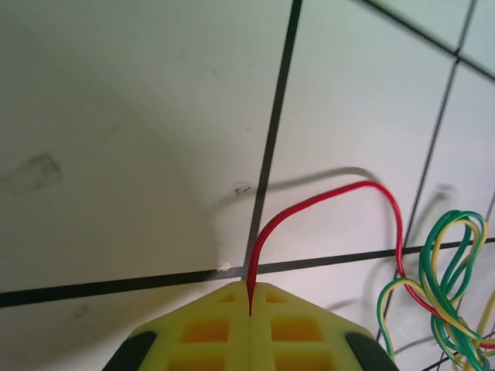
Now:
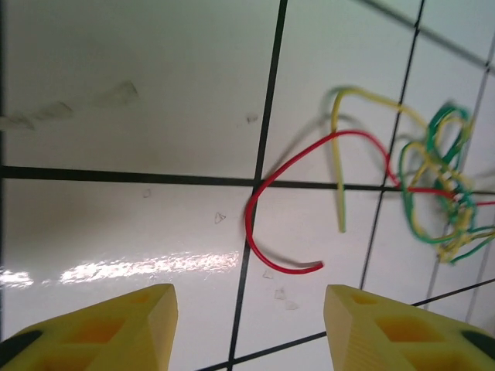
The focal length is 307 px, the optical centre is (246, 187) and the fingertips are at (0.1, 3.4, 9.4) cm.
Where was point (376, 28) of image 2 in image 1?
[409, 59]
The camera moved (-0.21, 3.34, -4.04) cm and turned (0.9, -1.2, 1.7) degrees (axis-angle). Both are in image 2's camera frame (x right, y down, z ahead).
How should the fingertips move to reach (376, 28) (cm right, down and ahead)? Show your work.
In image 1: (409, 59)
Lens distortion: small
Without the rotation = (409, 59) rotated by (-0.9, 1.2, -1.7) degrees = (412, 58)
Shift in x = 412 - 376 = 36 px
Pixels from centre = 412 - 246 = 166 px
Depth = (focal length × move right - pixels from centre × move ahead) / shift = (307 × (-0.21) - 166 × (-4.04)) / 36 = (-64.47 - (-670.64)) / 36 = 606.17 / 36 = 16.8 cm
Right of the camera = (x - centre x) × depth / focal length = (376 - 246) × 16.8 / 307 = 7.1 cm
Down from the camera = (y - centre y) × depth / focal length = (28 - 187) × 16.8 / 307 = -8.7 cm
From the fingertips = (right, down, depth) - fingertips = (7.1, -8.7, 16.8) - (0.1, 3.4, 9.4) = (7.0, -12.1, 7.4) cm
Would the fingertips close on that exact spot? no
